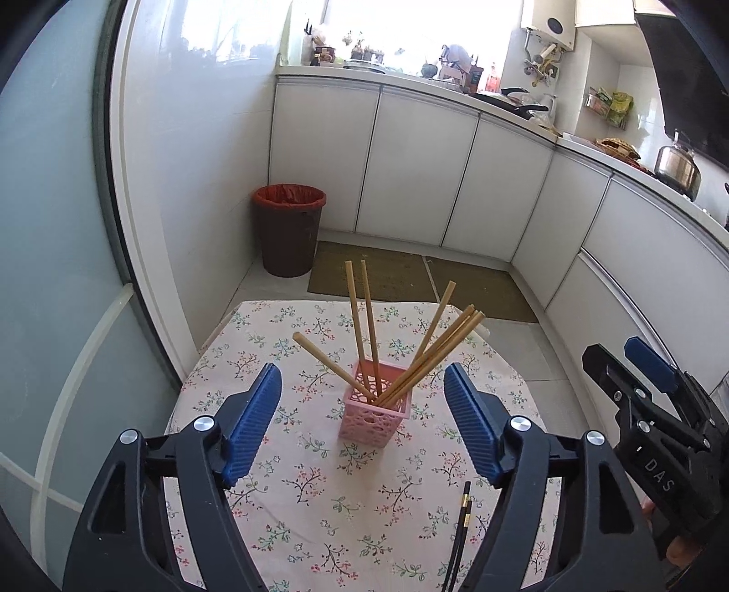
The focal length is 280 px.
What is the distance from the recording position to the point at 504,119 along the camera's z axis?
0.87m

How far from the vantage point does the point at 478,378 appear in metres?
0.48

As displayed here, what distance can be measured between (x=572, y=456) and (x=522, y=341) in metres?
1.07

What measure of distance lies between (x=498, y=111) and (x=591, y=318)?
2.816 ft

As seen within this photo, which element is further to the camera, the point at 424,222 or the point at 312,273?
the point at 424,222

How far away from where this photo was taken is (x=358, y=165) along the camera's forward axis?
1.03 meters

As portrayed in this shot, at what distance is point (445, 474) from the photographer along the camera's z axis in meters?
0.33

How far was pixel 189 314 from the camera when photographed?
60.6 cm

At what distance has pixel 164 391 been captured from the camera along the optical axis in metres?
0.35

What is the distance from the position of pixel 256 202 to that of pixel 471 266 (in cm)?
104.3

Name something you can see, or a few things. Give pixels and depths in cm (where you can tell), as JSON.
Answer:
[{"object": "pink perforated holder", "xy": [376, 411], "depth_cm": 29.1}, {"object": "floral tablecloth", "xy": [320, 500], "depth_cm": 27.8}, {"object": "red liner", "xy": [290, 202]}]

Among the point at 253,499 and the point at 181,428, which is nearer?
the point at 253,499

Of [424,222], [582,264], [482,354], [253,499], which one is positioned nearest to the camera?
[253,499]

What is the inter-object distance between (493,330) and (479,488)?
0.78 m

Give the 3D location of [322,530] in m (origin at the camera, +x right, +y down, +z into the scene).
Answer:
(-0.050, 0.277, 0.247)

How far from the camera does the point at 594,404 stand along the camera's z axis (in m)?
0.65

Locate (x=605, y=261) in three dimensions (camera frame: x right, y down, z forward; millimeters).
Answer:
(814, -124, 683)

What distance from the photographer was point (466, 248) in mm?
1277
